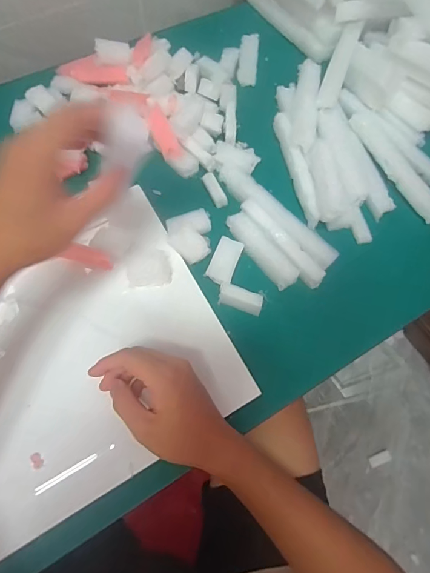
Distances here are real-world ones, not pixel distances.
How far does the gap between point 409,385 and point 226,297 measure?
97.0cm

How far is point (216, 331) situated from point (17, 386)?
0.689ft

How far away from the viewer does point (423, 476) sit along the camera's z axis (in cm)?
106.4

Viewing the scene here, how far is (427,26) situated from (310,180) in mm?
252

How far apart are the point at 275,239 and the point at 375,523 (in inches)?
37.31

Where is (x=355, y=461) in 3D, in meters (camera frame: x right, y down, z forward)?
(0.392, 0.483, 1.079)

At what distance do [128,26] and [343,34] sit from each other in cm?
35.9

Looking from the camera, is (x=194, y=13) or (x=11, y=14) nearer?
(x=11, y=14)

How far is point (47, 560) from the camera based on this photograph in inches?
13.93

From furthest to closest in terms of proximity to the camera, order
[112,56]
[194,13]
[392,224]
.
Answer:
[194,13] → [112,56] → [392,224]

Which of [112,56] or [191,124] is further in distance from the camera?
[112,56]

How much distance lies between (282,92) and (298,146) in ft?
0.372

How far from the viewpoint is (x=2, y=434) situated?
1.238 ft

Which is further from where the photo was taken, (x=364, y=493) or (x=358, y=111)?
(x=364, y=493)

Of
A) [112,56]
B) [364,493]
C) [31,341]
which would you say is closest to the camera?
[31,341]

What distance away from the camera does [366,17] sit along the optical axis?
519 mm

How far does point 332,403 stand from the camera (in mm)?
1134

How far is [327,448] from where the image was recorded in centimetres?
109.7

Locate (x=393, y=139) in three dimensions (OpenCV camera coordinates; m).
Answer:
(0.251, -0.207, 0.506)

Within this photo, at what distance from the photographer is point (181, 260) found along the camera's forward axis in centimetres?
44.3

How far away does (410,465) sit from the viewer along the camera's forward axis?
107.3cm

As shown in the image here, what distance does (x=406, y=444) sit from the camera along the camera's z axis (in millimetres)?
1091

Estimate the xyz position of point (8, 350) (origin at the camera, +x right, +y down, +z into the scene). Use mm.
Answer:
(-212, 64, 397)
